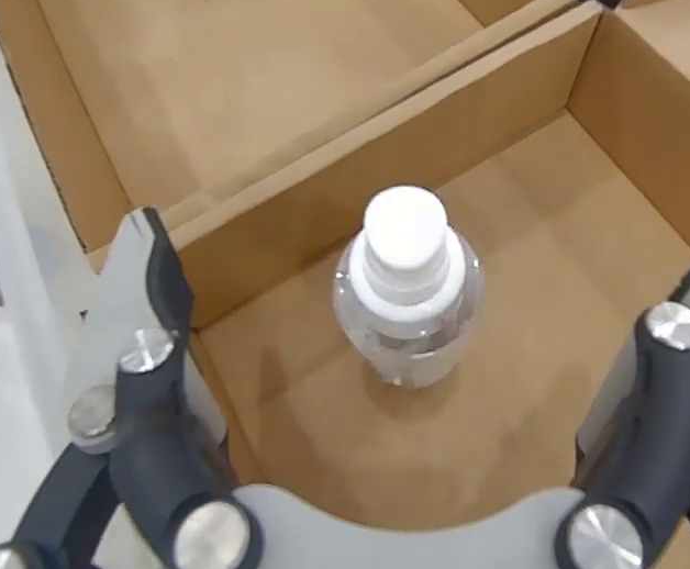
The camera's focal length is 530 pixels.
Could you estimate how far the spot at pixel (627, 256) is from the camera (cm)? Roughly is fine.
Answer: roughly 22 centimetres
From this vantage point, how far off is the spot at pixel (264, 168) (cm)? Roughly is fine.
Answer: roughly 19 centimetres
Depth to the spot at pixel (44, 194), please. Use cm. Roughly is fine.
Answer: roughly 18 centimetres
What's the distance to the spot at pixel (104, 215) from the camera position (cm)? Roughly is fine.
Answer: roughly 22 centimetres
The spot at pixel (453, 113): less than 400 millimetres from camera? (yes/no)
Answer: yes
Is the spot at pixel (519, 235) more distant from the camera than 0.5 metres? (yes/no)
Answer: no
